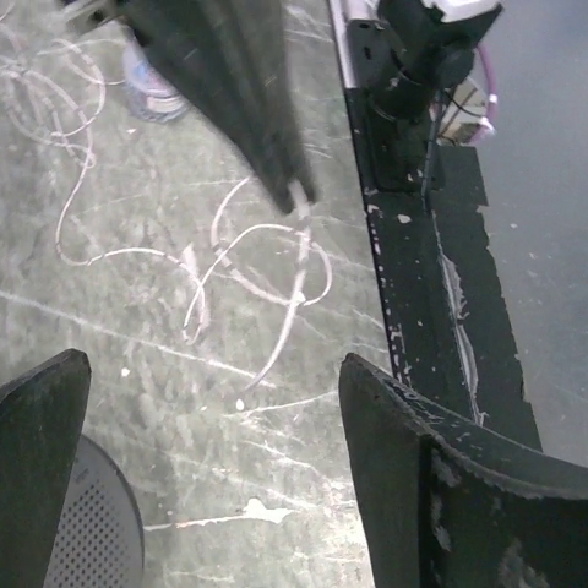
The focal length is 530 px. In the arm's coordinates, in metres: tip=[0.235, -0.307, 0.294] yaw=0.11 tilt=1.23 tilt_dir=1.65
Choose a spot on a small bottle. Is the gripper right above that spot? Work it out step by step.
Small bottle: at (157, 104)
Going straight down, the gripper lands at: (189, 438)
Gap right in the image ~ -0.041 m
Gap up in the image ~ 0.284 m
Image right, in the arm's axes = (cos(yaw), sin(yaw)) = (cos(0.11), sin(0.11)) = (0.994, 0.110)
Image up, in the arm's axes = (-sin(yaw), cos(yaw)) = (-0.110, 0.994)
Move = gap right * image right + gap up * image up = -0.041 * (0.994, 0.110) + 0.284 * (-0.110, 0.994) = (-0.072, 0.278) m
New position = tip + move = (0.235, -0.307) + (-0.072, 0.278) = (0.163, -0.029) m
Distance to move = sqrt((-0.072)**2 + 0.278**2) = 0.287 m
Lined up (within 0.02 m)? 0.287 >= 0.02, so no
